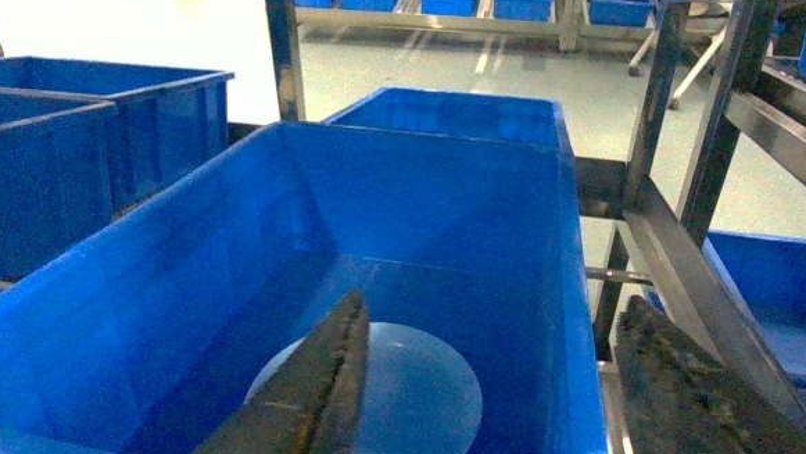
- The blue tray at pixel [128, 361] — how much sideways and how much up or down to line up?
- 9.5 inches to the left, 9.6 inches down
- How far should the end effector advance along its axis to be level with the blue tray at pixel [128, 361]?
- About 7.9 inches
